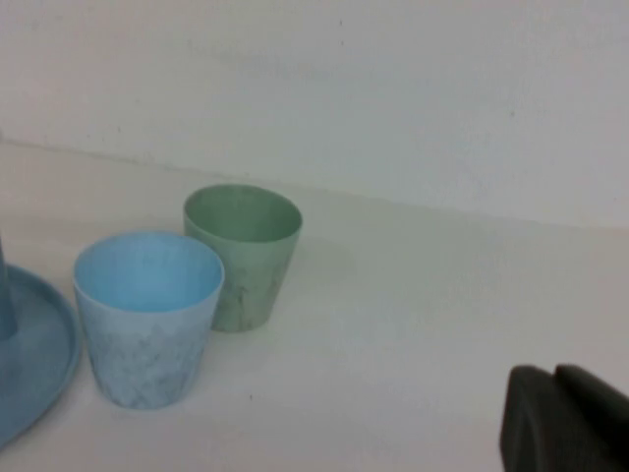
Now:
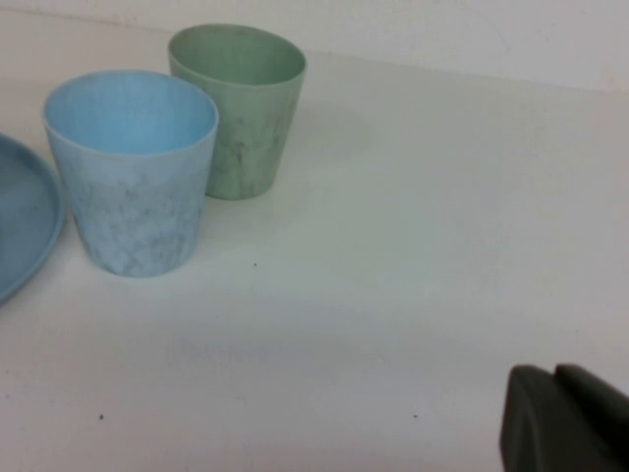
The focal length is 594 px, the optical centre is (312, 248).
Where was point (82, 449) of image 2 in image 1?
out of view
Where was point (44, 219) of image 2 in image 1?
[61, 353]
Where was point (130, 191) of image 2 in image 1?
[144, 342]
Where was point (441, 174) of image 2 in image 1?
[423, 310]
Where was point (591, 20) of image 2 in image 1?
[559, 169]
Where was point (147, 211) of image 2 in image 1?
[157, 358]
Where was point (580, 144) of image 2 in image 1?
[551, 282]
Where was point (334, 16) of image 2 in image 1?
[329, 161]
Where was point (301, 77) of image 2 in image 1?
[297, 234]
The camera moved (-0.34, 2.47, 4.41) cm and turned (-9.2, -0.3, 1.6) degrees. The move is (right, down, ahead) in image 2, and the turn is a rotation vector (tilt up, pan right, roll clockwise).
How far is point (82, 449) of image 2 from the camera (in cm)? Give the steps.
Match in image 1: out of view, so can't triangulate
Estimated depth ~ 24.2 cm
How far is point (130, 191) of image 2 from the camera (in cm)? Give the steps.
Match in image 1: (144, 342)
Lens distortion: small
Without the rotation = (144, 342) rotated by (9.2, 0.3, -1.6) degrees = (151, 250)
Disparity in y = 250 - 191 = 59 px
Pixels from centre = 250 - 248 = 2 px
Depth = (focal length * move down - pixels from centre * move ahead) / disparity = (594 * 2.47 - 2 * 4.41) / 59 = (1467.18 - 8.82) / 59 = 1458.36 / 59 = 24.7 cm
